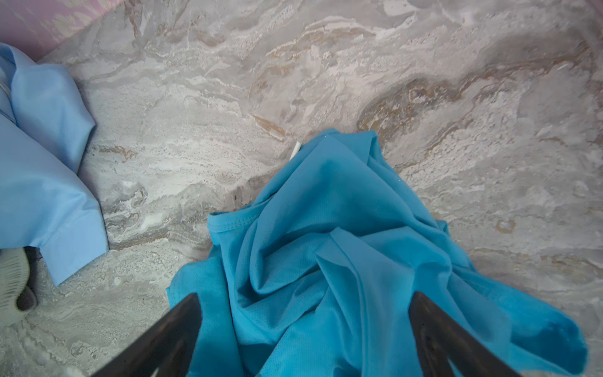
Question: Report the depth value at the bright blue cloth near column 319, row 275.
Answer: Around 157 mm.

